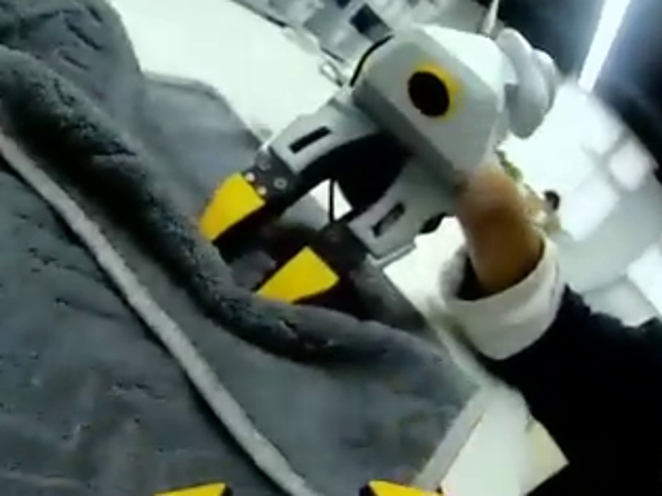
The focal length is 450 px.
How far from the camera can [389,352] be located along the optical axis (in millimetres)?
180

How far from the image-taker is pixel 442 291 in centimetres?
39.6

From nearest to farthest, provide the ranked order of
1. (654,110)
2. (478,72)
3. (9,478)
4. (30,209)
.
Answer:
(9,478) < (30,209) < (478,72) < (654,110)

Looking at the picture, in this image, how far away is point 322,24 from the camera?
3.65 meters

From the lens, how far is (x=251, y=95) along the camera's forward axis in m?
0.49

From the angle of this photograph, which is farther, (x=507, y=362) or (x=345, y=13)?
(x=345, y=13)

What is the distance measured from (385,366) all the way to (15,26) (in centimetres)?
24.3

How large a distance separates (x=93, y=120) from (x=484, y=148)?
175 millimetres

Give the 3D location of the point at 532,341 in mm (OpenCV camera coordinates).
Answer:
(183, 80, 369)

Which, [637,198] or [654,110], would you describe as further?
[637,198]

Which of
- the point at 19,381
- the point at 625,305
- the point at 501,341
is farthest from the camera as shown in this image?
the point at 625,305

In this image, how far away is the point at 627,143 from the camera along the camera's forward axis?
16.215 feet

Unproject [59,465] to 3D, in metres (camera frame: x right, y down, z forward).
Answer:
(-0.072, 0.057, 0.093)

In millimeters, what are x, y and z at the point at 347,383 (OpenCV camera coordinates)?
(7, 54, 172)

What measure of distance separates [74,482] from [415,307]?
11.47 inches

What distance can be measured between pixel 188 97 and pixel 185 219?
22.2cm

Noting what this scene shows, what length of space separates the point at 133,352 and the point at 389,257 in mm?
130

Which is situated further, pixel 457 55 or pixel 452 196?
pixel 452 196

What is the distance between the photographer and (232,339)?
0.535ft

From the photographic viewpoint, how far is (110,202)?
163 mm

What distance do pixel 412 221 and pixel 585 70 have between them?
563.6cm

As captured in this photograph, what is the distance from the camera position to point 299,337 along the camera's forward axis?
0.17 m

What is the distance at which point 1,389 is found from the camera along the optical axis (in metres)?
0.10
